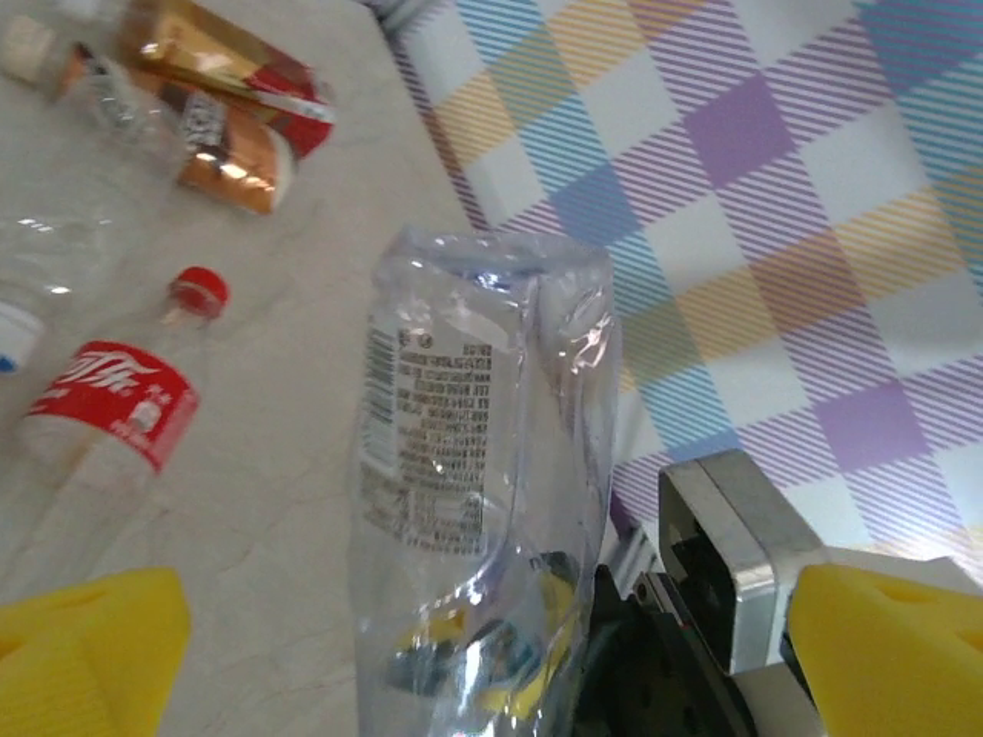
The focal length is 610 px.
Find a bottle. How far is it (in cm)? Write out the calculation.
Position in the image: (100, 433)
Opposite edges: (47, 389), (164, 465)
Size in the image = √((164 - 47)² + (465 - 389)²) = 140 px
Physical size ≈ 5.9 cm
Depth = focal length × physical size / size in the image = 610 × 5.9 / 140 = 25.7 cm
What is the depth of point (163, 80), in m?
0.367
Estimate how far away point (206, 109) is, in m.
0.373
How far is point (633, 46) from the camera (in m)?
0.656
